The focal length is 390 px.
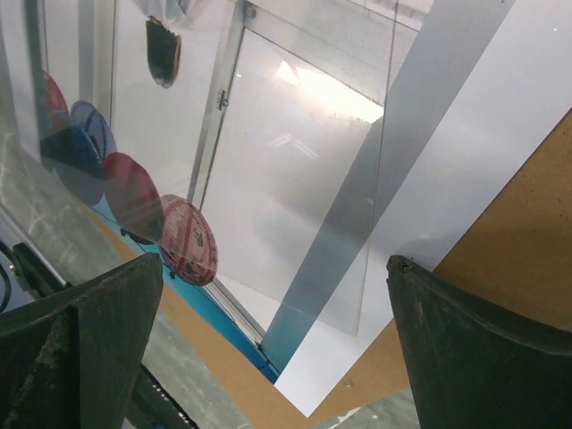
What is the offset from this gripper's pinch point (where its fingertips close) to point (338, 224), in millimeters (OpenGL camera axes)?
(26, 14, -9)

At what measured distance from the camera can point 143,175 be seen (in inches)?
9.03

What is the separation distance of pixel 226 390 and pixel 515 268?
21.4cm

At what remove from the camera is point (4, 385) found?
0.223ft

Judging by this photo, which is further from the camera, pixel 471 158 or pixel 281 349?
pixel 281 349

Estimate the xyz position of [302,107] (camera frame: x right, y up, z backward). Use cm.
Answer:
(0.6, 4.0, -14.7)

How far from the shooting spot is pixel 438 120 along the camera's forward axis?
0.393 ft

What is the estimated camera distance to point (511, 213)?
0.386 feet

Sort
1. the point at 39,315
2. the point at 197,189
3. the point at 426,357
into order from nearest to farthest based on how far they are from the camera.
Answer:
the point at 39,315
the point at 426,357
the point at 197,189

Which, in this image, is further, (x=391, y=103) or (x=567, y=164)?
(x=391, y=103)

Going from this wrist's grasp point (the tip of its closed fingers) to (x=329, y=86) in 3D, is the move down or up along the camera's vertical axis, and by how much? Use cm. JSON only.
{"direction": "up", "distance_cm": 6.3}

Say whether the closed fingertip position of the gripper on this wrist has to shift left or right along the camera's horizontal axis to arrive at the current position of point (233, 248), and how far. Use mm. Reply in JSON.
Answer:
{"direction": "left", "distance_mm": 23}

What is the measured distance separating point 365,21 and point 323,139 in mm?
43

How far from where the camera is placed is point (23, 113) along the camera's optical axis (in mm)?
299

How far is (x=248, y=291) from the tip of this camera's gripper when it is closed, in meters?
0.07

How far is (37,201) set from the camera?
14.06 inches

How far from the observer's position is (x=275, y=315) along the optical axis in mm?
205

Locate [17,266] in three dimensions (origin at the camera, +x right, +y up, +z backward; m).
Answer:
(-0.293, -0.057, -0.422)

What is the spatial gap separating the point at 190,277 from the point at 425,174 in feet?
0.53

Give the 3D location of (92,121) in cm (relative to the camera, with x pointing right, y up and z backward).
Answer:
(-12.0, 5.7, -24.0)

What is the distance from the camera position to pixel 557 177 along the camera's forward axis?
10.7cm

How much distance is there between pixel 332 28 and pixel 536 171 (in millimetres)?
77

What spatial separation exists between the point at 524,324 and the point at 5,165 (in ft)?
1.43

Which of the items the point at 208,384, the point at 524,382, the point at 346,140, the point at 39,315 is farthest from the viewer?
the point at 208,384

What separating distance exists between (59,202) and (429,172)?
1.024 ft

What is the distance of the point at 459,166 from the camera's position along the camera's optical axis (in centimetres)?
12.1
